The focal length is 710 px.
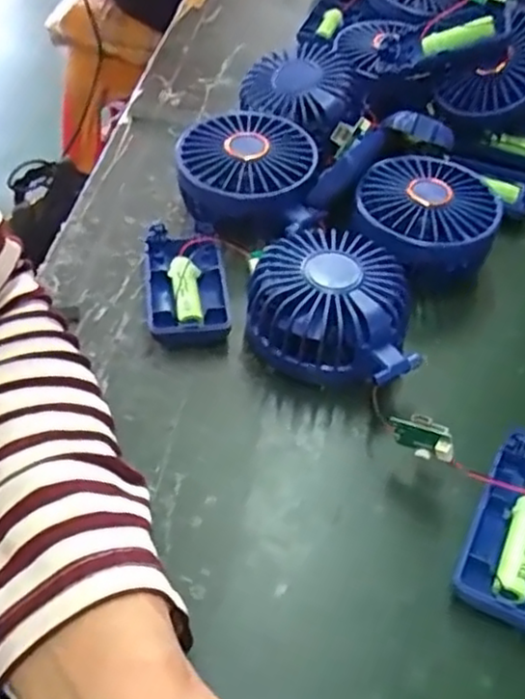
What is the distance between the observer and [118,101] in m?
1.094

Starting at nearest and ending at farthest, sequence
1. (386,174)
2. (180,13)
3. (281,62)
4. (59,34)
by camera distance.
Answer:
1. (386,174)
2. (281,62)
3. (180,13)
4. (59,34)

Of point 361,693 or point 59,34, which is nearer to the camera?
point 361,693

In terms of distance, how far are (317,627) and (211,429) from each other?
0.371 feet

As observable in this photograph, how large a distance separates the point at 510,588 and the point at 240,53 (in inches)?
18.47

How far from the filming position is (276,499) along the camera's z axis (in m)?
0.339

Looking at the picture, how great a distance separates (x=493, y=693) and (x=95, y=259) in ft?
1.060

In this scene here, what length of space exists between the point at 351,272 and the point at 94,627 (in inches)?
8.72

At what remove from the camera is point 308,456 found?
359 mm

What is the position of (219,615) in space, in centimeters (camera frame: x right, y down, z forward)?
(-1.8, 11.3, 29.6)

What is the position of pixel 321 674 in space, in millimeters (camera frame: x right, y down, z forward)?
(24, 133, 284)

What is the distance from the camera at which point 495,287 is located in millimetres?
428

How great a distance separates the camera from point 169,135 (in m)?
0.536

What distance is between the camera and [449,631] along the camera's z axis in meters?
0.299

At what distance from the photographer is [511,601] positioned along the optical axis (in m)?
0.291

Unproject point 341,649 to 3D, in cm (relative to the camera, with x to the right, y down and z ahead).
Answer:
(3.3, 12.6, 29.2)

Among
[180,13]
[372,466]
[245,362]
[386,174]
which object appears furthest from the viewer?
[180,13]

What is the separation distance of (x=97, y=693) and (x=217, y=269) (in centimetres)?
26.6

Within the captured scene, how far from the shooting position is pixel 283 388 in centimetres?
38.8

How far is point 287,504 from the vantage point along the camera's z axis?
0.337 m

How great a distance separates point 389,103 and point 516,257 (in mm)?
166

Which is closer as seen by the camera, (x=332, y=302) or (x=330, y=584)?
(x=330, y=584)
